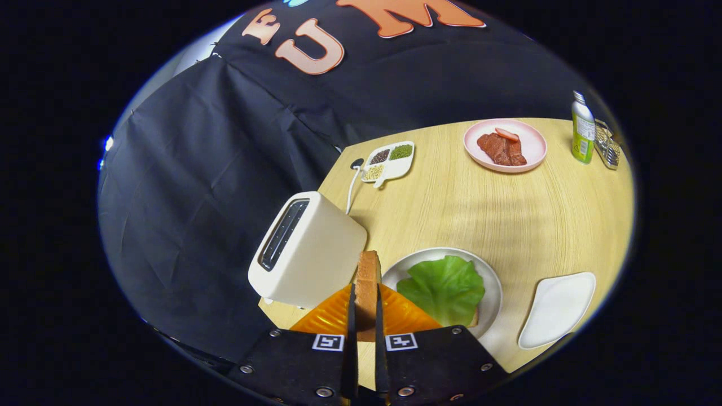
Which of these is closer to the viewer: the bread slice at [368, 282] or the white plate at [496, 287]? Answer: The bread slice.
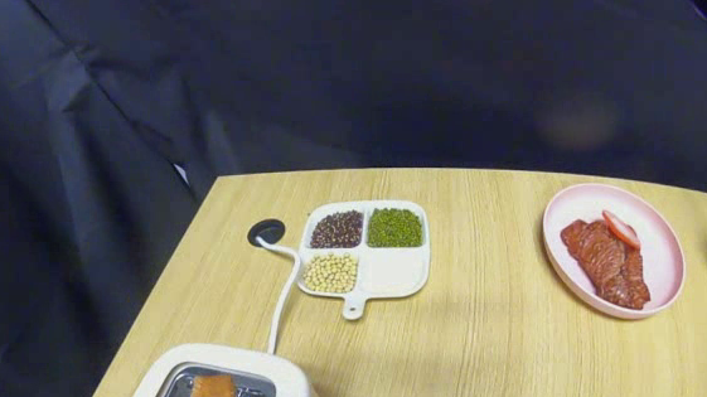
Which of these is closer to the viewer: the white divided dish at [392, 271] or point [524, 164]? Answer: The white divided dish at [392, 271].
